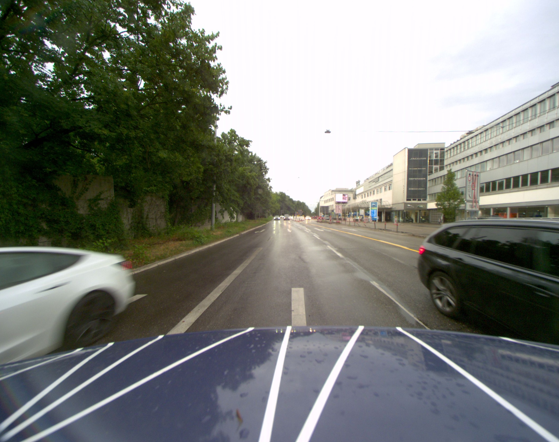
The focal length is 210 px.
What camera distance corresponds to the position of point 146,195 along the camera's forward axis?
13.3 metres

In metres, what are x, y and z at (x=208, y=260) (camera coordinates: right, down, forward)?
(-2.86, 1.62, 8.91)

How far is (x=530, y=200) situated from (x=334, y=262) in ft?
115

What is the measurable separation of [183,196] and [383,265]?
1385 centimetres

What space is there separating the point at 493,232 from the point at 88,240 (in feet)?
37.5

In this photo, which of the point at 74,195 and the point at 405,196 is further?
the point at 405,196

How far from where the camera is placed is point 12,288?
282cm

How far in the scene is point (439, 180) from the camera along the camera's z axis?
47348 millimetres

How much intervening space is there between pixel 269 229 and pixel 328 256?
58.8 feet

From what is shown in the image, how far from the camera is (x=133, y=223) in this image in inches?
501

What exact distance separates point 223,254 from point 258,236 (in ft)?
26.2

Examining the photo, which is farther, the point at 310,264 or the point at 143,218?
the point at 143,218

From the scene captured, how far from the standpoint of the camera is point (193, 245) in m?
11.8

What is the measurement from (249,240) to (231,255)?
5.29 m

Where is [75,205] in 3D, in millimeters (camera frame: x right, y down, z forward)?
(-7670, -588, 8465)

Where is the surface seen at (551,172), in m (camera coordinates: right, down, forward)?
(33.29, -5.90, 24.28)

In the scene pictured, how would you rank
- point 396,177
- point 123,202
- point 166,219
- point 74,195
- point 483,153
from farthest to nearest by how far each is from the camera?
point 396,177 → point 483,153 → point 166,219 → point 123,202 → point 74,195

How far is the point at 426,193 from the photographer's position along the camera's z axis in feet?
168

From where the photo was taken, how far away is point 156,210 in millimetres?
13673

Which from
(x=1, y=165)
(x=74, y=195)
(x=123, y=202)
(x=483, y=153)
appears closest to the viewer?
(x=1, y=165)

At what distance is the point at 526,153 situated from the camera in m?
26.5

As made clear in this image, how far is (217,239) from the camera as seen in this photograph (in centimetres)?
1403
